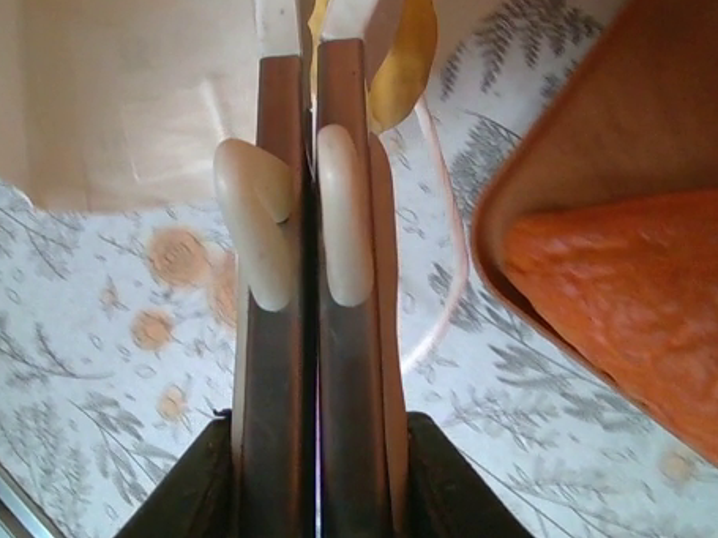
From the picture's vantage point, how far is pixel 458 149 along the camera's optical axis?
0.889 feet

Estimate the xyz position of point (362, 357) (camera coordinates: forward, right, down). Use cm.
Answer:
(8.5, 0.0, 1.2)

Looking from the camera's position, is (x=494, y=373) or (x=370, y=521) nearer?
(x=370, y=521)

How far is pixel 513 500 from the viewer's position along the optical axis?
0.27m

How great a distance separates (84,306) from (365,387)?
0.858 ft

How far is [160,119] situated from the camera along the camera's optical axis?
0.932 ft

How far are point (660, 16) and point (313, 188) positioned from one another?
0.22 metres

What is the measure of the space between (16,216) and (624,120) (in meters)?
0.30

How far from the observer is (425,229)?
0.27m

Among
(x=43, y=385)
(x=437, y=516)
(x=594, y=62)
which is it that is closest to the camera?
(x=437, y=516)

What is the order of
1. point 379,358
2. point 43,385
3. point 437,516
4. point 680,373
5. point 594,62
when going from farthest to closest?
point 43,385 → point 594,62 → point 680,373 → point 379,358 → point 437,516

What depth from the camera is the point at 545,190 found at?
0.26 metres

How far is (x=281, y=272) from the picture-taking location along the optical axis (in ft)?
0.28

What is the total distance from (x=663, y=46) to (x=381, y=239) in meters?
0.22

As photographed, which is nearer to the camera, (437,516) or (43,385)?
(437,516)

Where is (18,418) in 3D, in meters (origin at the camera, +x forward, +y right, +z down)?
(0.310, -0.179, 0.079)

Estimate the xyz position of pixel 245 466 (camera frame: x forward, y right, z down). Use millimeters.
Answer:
(77, -14, 25)

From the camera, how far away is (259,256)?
0.274 feet

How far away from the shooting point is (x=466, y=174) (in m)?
0.27

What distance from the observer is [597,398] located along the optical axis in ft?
0.86

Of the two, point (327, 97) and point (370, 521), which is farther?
point (327, 97)

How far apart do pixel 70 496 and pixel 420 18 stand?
29.1 cm

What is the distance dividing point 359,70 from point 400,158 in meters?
0.17
